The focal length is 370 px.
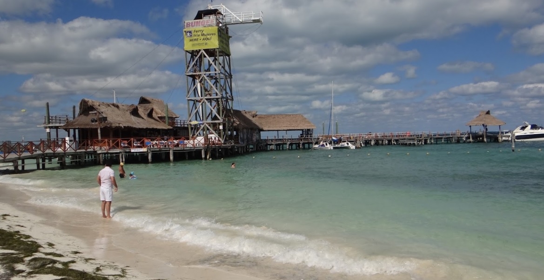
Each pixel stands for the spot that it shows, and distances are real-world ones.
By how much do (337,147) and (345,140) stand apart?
643 cm

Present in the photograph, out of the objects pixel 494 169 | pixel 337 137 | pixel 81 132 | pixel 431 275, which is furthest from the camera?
pixel 337 137

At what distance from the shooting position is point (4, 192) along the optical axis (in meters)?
15.6

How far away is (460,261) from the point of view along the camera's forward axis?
22.1ft

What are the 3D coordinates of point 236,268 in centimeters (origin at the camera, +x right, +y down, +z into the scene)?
(-59, 216, 630)

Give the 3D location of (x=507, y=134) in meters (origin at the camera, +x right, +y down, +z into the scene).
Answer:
(45.48, -0.99, 72.19)

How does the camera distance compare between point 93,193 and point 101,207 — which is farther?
point 93,193

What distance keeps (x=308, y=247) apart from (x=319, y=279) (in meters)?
1.56

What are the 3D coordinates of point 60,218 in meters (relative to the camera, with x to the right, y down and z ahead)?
(-5.78, 2.14, 10.25)

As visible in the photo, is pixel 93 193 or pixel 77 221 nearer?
pixel 77 221

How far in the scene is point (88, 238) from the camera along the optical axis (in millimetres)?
7977

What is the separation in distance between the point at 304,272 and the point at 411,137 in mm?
64113

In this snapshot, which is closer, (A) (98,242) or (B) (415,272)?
(B) (415,272)

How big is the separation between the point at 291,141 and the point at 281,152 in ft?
28.5

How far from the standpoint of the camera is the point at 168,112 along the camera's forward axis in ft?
139

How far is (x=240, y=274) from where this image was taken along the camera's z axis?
600 centimetres

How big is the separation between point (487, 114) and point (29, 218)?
69325mm

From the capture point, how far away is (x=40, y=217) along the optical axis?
1023 cm

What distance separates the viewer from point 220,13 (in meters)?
38.8

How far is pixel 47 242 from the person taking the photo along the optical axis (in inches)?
274

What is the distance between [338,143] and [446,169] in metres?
33.8

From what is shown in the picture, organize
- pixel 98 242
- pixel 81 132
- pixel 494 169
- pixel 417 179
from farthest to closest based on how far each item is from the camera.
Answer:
pixel 81 132, pixel 494 169, pixel 417 179, pixel 98 242

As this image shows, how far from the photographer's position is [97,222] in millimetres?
9773
